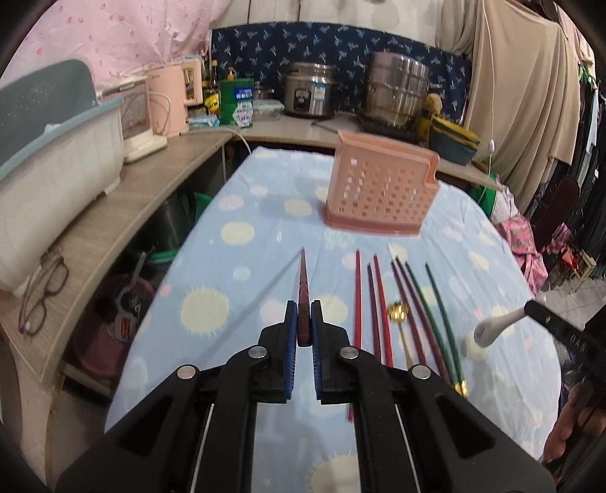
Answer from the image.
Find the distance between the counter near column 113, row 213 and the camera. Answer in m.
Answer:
Somewhere near 0.287 meters.
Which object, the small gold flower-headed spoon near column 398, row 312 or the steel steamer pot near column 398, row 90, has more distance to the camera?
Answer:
Looks like the steel steamer pot.
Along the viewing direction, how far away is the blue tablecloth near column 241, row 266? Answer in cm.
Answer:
Close to 30.0 centimeters.
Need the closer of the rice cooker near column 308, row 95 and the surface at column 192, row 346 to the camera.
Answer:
The surface at column 192, row 346, it seems.
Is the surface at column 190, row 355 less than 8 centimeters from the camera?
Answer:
no
